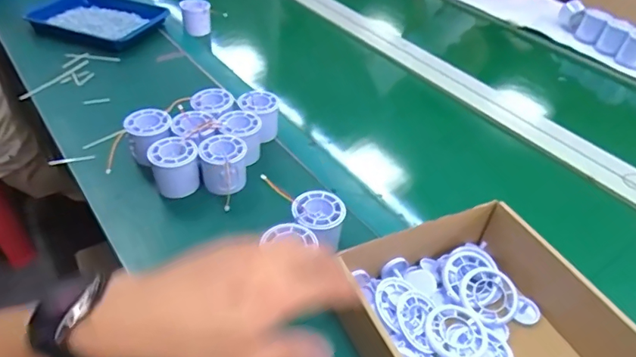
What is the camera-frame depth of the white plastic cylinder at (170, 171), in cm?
56.9
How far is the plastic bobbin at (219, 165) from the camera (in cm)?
57.6
